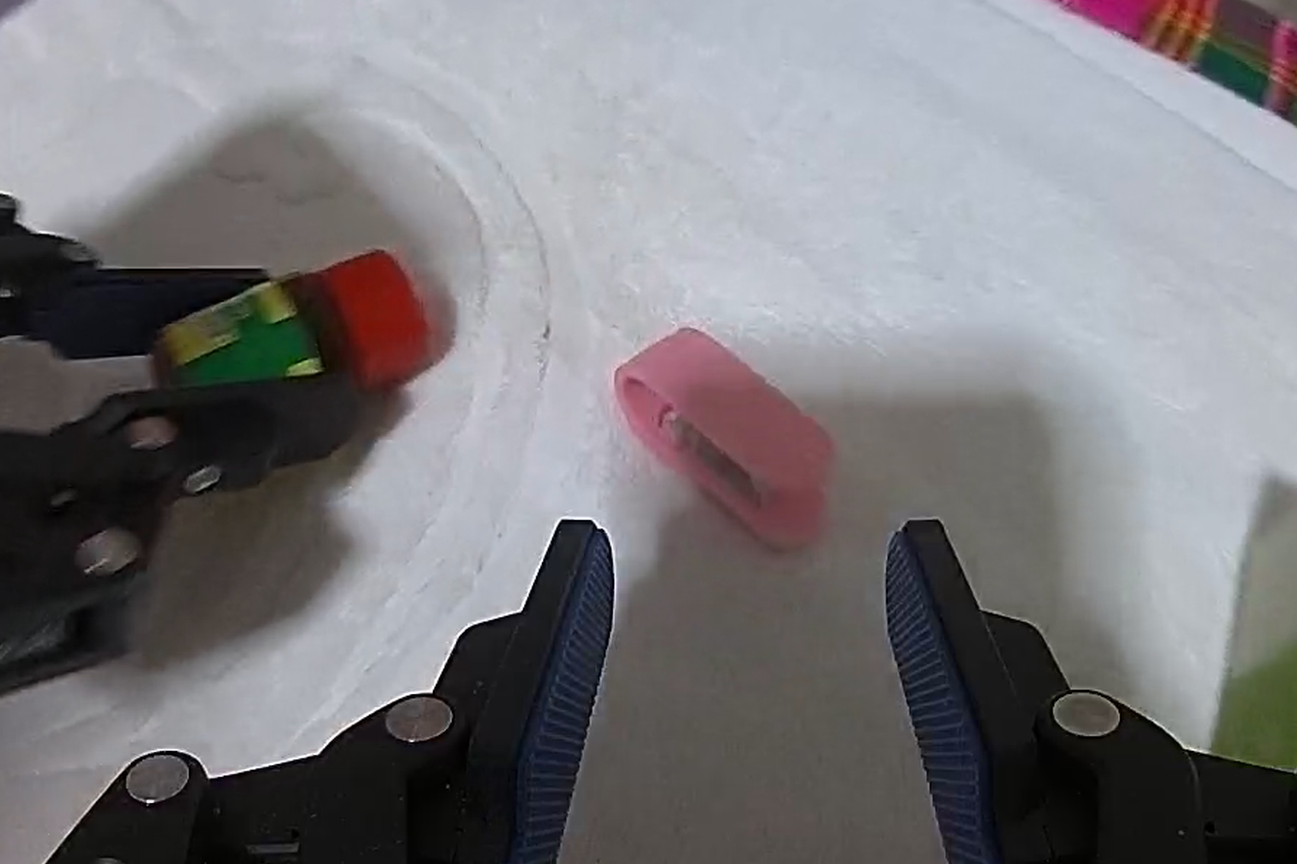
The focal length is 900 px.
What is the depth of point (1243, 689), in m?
0.147
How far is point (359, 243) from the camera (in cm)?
20.5
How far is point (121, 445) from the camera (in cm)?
11.2
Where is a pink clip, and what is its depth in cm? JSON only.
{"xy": [726, 461], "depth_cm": 16.9}
